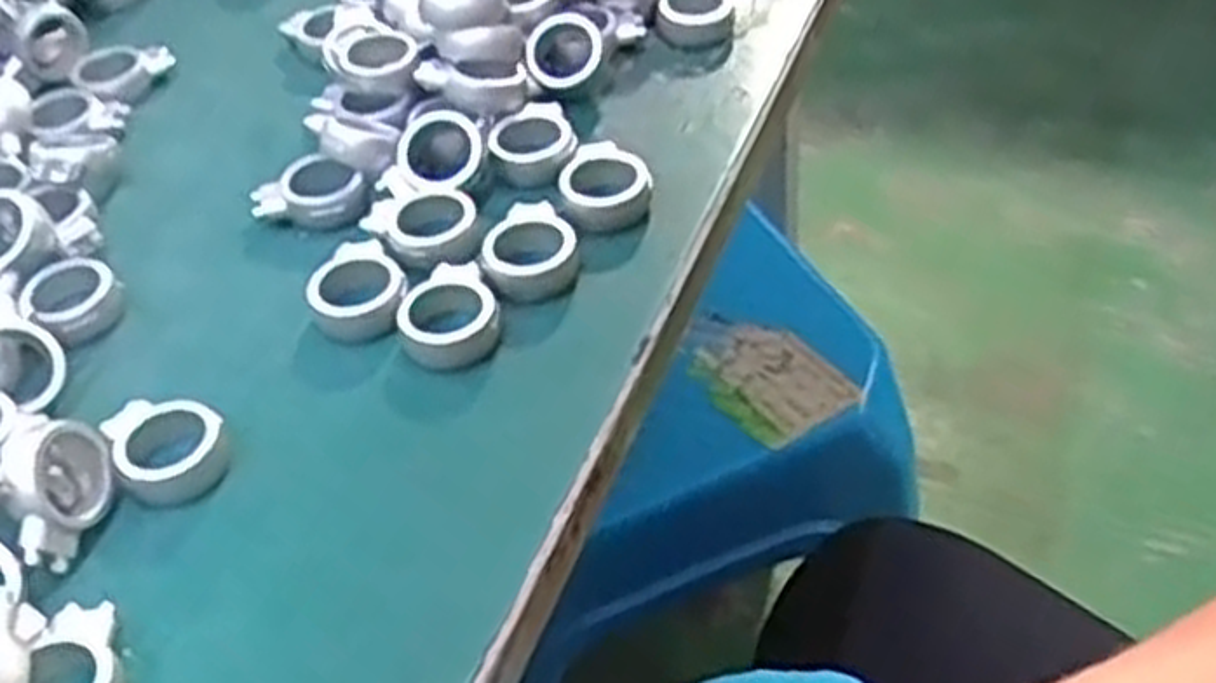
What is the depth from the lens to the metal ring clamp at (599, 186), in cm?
36.6
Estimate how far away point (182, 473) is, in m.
0.305
